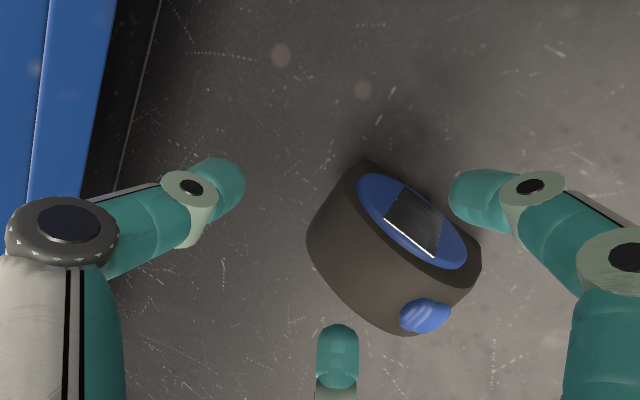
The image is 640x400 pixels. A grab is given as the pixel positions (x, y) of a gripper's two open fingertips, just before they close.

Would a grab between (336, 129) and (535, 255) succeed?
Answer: No

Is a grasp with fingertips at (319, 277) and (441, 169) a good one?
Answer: Yes

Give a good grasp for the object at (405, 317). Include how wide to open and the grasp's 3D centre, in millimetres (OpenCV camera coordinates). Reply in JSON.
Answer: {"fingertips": [[358, 317], [446, 167]], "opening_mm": 81, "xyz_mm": [33, 21, 151]}

